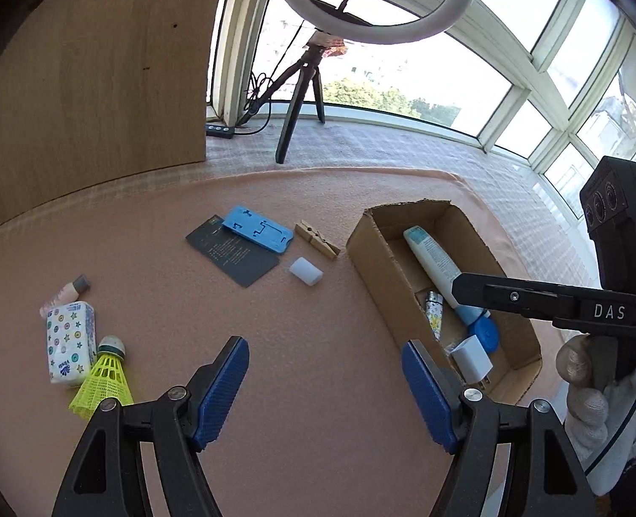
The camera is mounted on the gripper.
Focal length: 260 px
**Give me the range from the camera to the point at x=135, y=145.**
Around 0.269 m

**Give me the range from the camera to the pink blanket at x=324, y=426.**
Around 0.192 m

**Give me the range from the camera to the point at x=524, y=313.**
Around 0.102 m

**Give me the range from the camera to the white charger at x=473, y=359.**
Around 0.231 m

